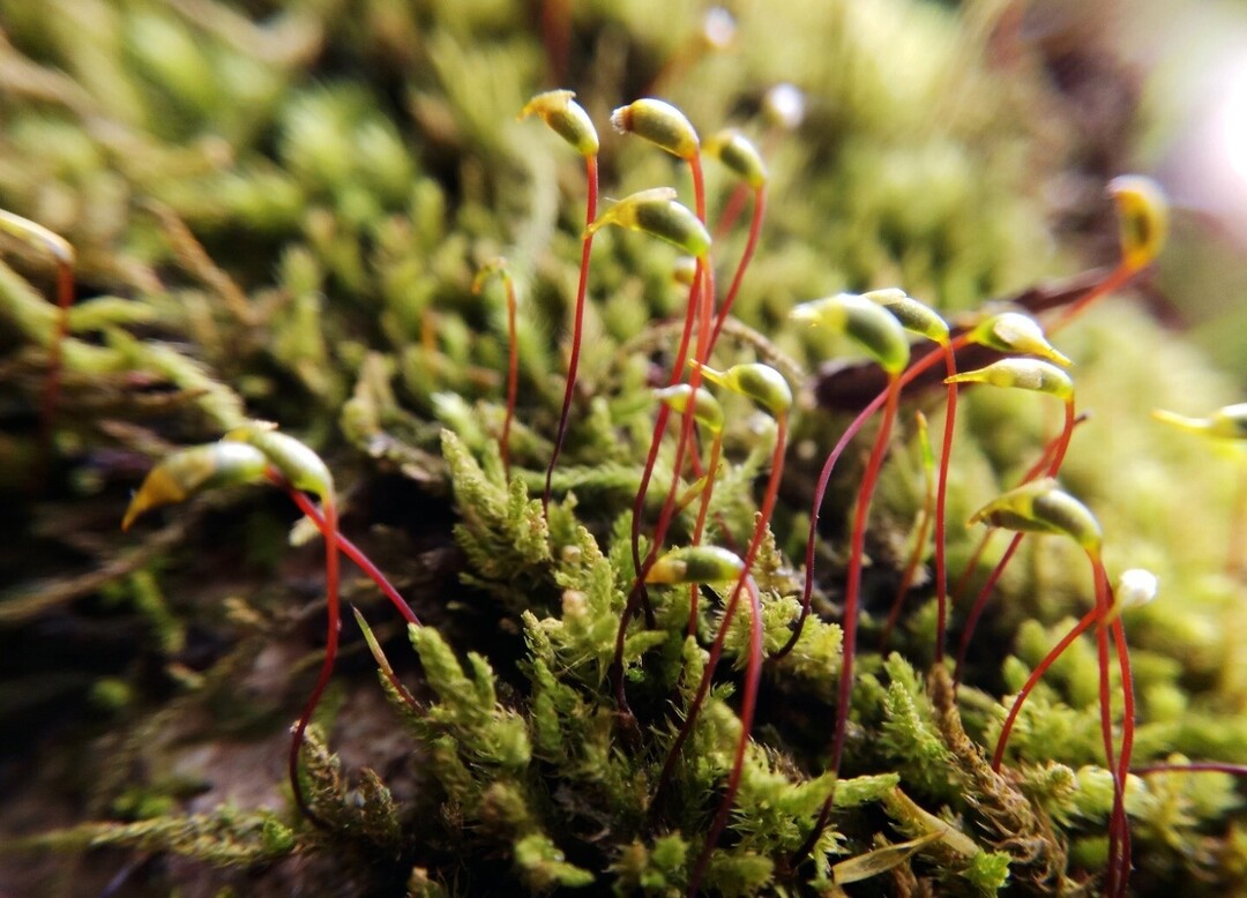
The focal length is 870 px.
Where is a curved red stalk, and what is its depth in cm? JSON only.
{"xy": [851, 603], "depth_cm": 1.9}
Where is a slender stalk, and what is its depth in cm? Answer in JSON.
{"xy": [576, 323], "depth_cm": 2.4}
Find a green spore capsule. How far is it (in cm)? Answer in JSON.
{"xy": [196, 476], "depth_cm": 1.6}
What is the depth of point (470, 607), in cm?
2.4
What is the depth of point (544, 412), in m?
0.029
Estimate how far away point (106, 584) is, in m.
0.025
